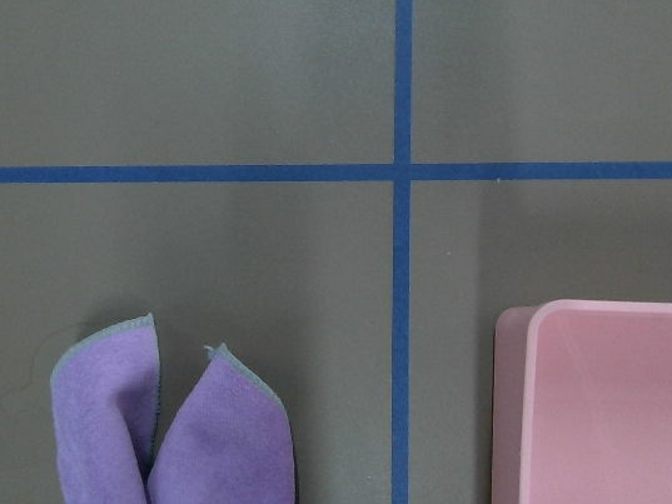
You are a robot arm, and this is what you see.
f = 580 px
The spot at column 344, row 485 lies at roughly 0.343 metres from the camera.
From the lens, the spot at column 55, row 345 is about 0.355 metres away.
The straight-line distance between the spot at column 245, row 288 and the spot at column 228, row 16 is 0.166 metres.
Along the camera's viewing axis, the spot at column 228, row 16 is 0.355 metres out.
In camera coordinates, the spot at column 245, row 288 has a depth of 0.349 metres.
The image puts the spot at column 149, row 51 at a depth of 0.356 metres.
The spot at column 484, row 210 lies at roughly 0.343 metres from the camera.
